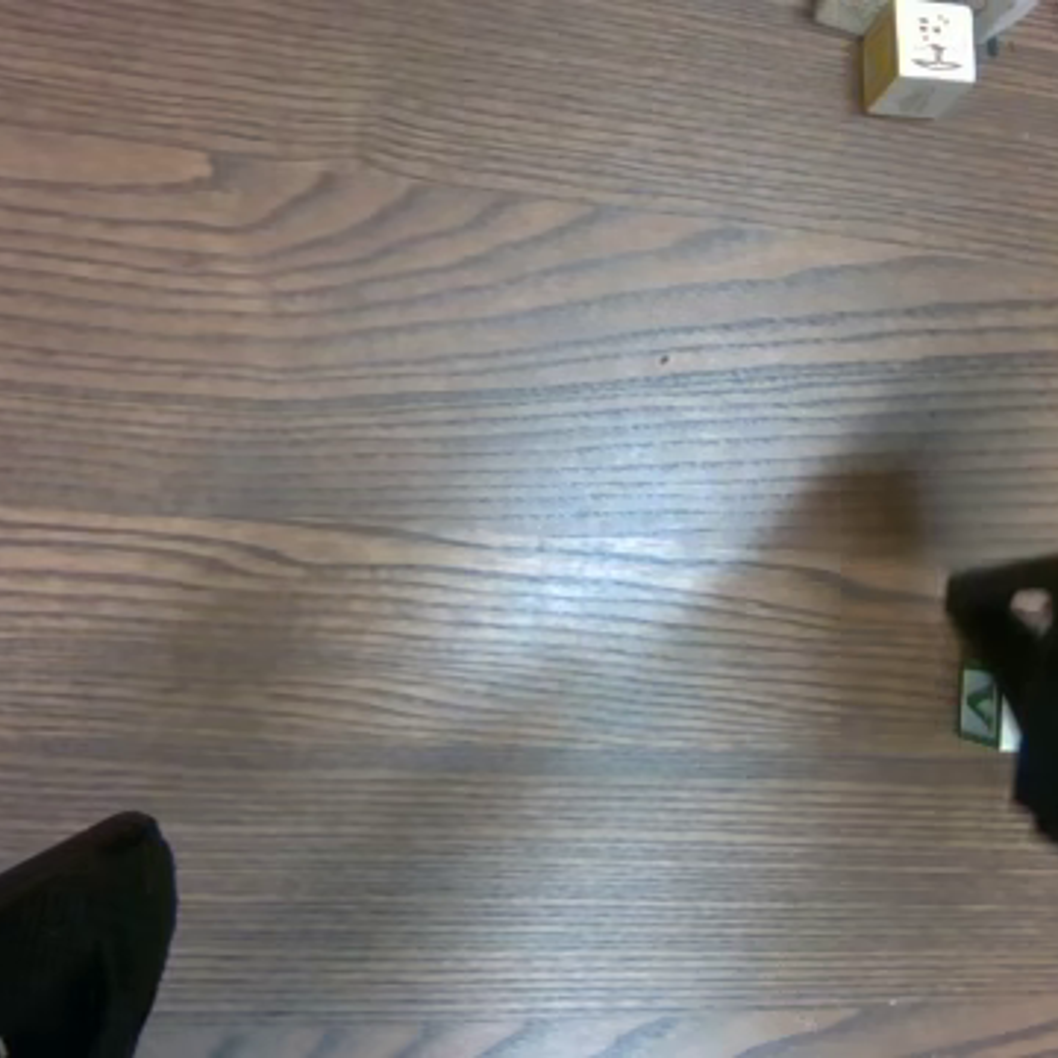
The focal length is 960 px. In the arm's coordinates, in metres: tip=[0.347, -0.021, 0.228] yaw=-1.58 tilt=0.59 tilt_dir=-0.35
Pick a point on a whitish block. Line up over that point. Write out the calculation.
Whitish block: at (918, 45)
Where the gripper would land: (500, 691)
Offset right in the image ~ 0.141 m
Offset up in the image ~ 0.232 m
Image right, in the arm's axes = (cos(yaw), sin(yaw)) = (cos(-1.58), sin(-1.58)) = (-0.009, -1.000)
Image up, in the arm's axes = (-sin(yaw), cos(yaw)) = (1.000, -0.009)
Move = offset right * image right + offset up * image up = 0.141 * (-0.009, -1.000) + 0.232 * (1.000, -0.009) = (0.231, -0.143) m
Target = tip + move = (0.347, -0.021) + (0.231, -0.143) = (0.578, -0.164) m
Distance to move = sqrt(0.231**2 + (-0.143)**2) = 0.272 m
Lined up before moving (within 0.02 m)? 0.272 >= 0.02, so no
